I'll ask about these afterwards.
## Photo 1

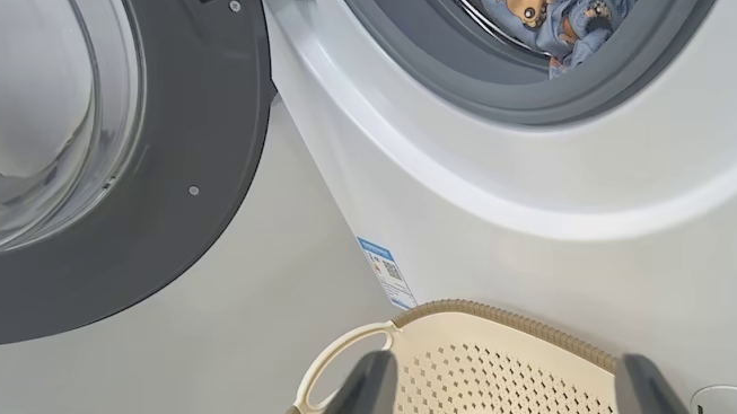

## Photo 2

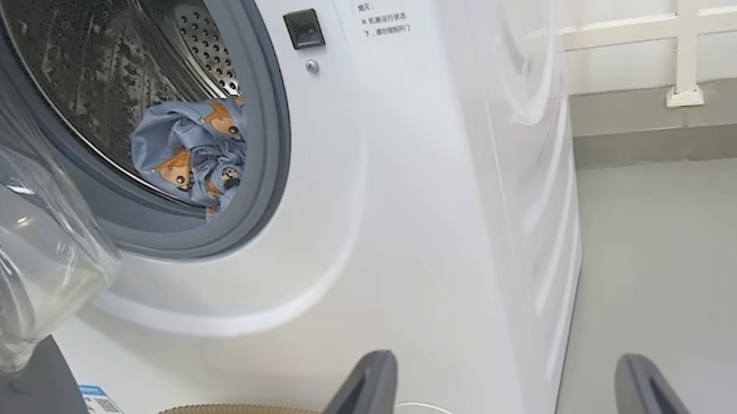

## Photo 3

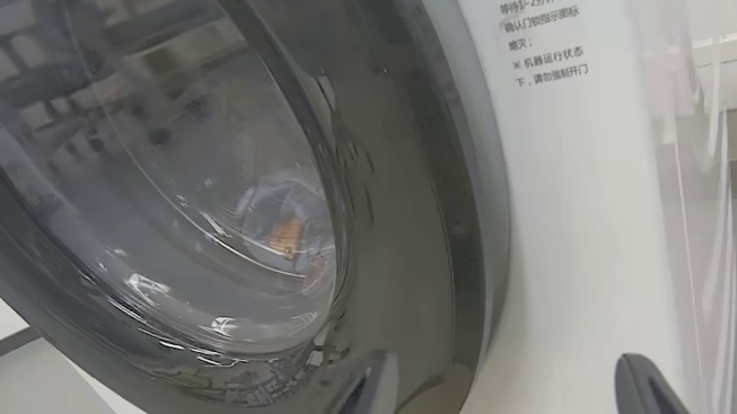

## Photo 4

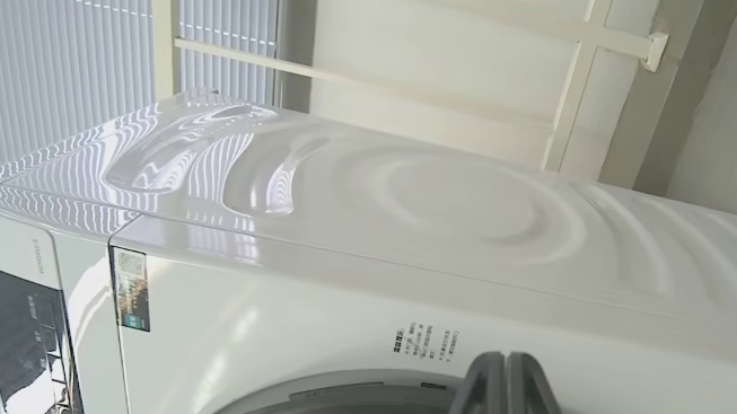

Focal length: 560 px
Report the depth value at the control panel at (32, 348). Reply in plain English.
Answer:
About 45.7 centimeters.
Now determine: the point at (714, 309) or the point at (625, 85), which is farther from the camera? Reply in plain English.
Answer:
That would be the point at (625, 85).
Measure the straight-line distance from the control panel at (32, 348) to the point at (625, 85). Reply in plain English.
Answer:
~106.0 centimeters
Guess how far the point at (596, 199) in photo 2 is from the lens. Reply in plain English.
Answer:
I'd say 90.9 centimeters.
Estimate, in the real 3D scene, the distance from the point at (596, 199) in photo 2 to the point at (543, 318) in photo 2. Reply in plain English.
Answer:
About 46.9 centimeters apart.
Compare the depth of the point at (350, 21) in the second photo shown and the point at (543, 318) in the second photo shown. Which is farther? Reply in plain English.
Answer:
I think the point at (543, 318) in the second photo shown.
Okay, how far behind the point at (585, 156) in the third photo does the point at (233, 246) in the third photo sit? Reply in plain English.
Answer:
Close to 27.4 centimeters.
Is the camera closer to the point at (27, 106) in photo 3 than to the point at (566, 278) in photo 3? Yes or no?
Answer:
no
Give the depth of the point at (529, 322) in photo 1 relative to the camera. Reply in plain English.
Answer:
Estimated at 42.0 centimeters.
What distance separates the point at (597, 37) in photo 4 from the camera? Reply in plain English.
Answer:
The point at (597, 37) in photo 4 sits about 102.8 centimeters away.
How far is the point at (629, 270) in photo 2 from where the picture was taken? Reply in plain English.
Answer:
72.7 centimeters from the camera.
